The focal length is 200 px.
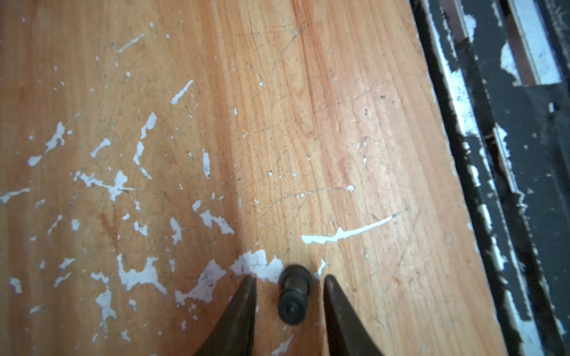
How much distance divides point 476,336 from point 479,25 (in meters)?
0.162

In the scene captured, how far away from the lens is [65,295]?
11.9cm

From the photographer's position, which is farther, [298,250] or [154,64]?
[154,64]

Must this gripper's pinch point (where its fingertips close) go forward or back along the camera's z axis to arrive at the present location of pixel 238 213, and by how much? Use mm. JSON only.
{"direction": "forward", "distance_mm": 20}

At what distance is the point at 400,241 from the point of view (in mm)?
107

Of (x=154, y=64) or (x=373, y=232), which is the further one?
(x=154, y=64)

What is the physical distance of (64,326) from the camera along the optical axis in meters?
0.117

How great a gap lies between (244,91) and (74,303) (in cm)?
15.6

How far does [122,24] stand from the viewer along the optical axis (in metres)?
0.136

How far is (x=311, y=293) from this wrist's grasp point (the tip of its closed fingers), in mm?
20

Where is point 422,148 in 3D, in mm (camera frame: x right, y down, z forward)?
(74, -12, 111)

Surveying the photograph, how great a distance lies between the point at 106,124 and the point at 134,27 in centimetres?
6.4

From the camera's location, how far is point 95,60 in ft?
0.442

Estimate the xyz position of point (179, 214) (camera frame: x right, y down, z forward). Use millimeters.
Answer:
(-64, 23, 118)

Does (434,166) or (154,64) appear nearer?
(434,166)

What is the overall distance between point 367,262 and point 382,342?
37 millimetres

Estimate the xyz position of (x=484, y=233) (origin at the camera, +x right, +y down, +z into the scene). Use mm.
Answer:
(105, 31, 107)

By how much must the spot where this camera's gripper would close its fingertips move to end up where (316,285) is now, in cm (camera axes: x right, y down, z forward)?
(1.5, 0.7, 1.3)

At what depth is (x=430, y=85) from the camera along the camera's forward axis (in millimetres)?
114

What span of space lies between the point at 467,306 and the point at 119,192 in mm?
203

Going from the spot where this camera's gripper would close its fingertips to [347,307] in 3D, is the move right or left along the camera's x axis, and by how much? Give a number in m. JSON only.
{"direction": "right", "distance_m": 0.022}

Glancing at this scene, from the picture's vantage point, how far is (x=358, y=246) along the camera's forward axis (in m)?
0.108

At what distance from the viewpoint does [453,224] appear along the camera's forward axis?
10.6 centimetres

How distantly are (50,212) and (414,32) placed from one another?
0.246 meters

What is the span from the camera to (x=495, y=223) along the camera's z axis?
0.107 metres
